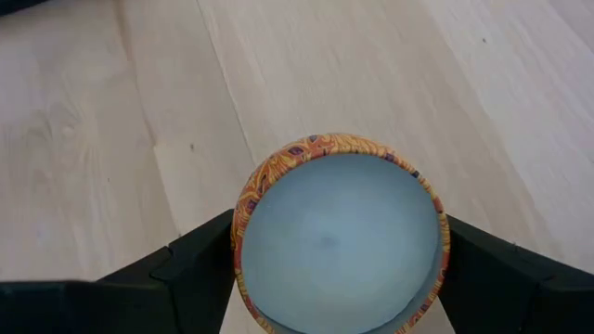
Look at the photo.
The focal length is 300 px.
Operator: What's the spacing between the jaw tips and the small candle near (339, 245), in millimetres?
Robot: 25
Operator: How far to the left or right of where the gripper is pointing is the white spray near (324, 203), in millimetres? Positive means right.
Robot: no white spray in view
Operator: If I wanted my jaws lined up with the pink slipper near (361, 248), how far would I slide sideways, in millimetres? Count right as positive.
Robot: no pink slipper in this image
